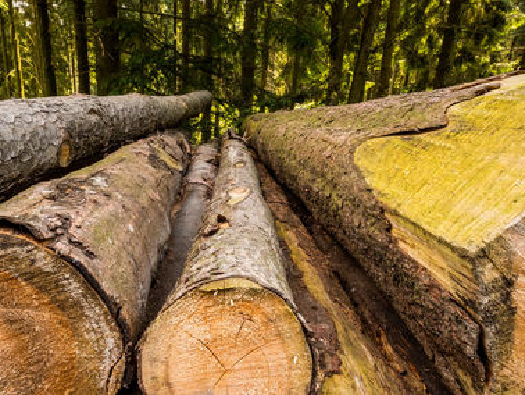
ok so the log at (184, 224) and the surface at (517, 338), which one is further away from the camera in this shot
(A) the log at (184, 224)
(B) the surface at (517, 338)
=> A
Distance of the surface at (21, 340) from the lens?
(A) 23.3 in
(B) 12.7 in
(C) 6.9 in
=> A
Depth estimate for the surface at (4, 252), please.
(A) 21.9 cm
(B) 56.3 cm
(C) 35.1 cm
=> B
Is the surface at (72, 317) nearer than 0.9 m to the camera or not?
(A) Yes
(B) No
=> A
